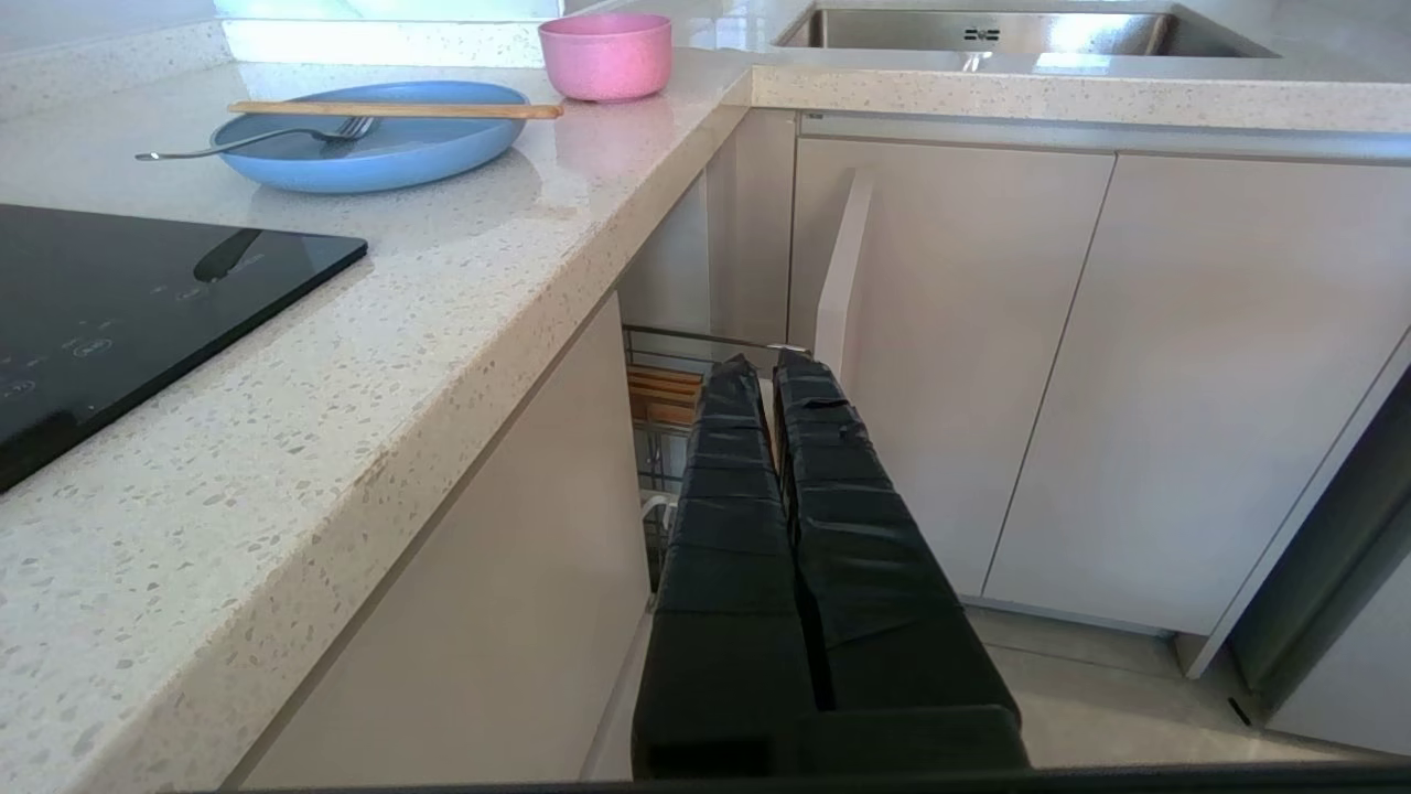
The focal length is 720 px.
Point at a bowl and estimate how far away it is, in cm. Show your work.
Position in the image: (604, 47)
Edges: (544, 60), (671, 56)
Size in the image = sqrt((671 - 544)**2 + (60 - 56)**2) = 127 px
Real size ~ 10.7 cm
Depth = focal length * real size / size in the image = 720 * 10.7 / 127 = 60.7 cm
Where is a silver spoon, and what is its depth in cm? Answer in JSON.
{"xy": [355, 128], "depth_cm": 51.0}
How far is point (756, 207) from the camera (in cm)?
79.9
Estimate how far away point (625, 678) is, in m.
0.648
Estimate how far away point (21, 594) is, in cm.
18.9
